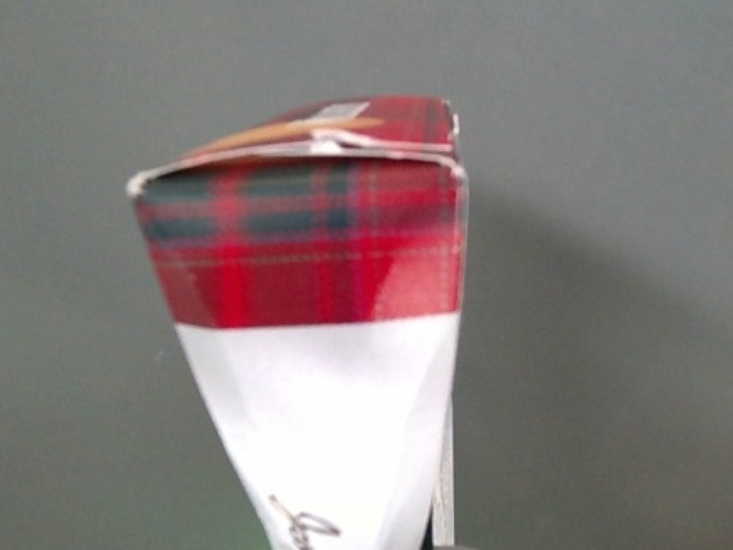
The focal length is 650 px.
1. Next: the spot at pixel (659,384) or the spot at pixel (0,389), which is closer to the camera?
the spot at pixel (659,384)
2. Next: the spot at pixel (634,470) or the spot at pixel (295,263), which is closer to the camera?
the spot at pixel (295,263)
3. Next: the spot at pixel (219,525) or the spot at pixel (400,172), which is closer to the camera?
the spot at pixel (400,172)
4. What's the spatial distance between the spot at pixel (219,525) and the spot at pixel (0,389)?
about 9.6 inches
